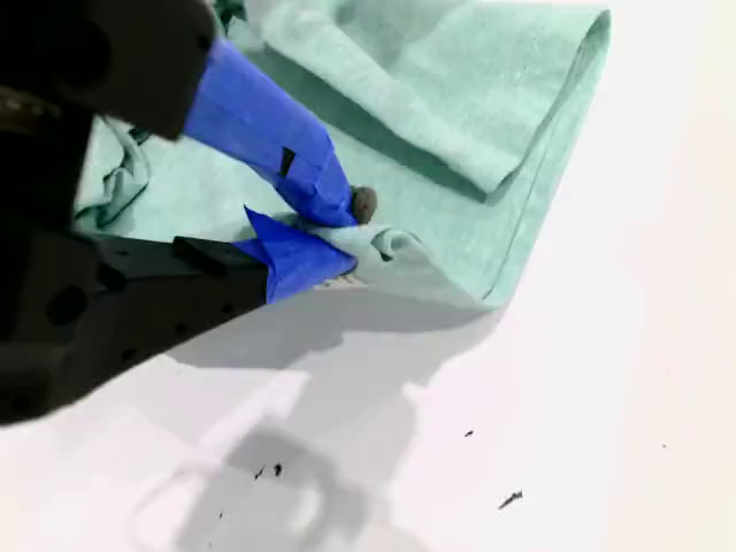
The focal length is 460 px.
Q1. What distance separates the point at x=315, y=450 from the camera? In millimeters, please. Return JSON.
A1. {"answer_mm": 120}

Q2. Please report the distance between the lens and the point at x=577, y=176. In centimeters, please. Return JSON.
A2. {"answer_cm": 10.3}

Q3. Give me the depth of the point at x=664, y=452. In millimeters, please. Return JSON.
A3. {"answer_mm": 84}

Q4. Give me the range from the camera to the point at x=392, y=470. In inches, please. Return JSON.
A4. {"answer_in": 4.3}

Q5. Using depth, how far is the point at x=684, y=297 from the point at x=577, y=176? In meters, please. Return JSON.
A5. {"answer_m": 0.034}

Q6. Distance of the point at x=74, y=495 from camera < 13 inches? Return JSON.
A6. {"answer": true}

